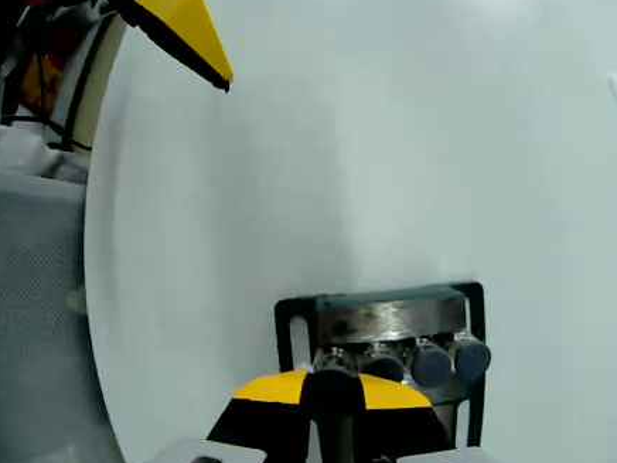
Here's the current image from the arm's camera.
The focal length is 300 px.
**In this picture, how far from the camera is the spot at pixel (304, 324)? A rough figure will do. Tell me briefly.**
Approximately 18 centimetres.

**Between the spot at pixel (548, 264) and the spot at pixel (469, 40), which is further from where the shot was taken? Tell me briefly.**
That would be the spot at pixel (469, 40).

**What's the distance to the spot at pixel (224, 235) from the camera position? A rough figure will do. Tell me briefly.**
Close to 20 centimetres.

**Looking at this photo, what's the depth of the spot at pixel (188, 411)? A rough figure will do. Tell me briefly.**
It's 19 centimetres away.

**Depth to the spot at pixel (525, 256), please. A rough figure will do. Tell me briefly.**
17 centimetres, roughly.

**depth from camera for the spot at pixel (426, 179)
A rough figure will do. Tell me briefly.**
It's 19 centimetres away.

